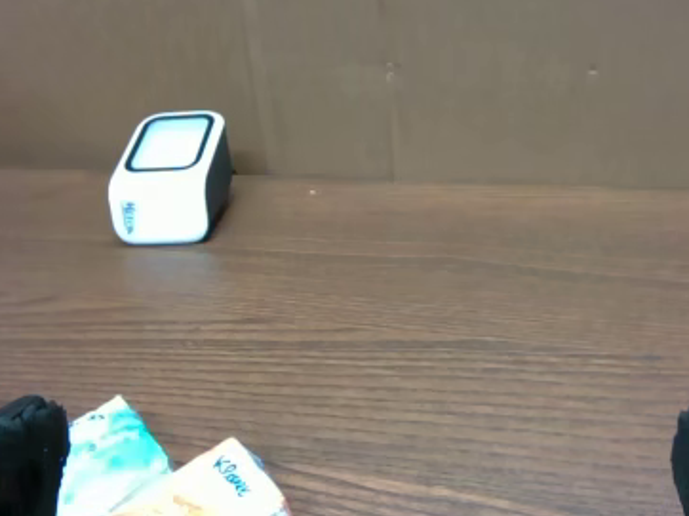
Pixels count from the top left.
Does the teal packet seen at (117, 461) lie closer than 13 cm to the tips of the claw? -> No.
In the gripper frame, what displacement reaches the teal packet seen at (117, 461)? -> Left: 12.6 cm; down: 16.1 cm; forward: 14.2 cm.
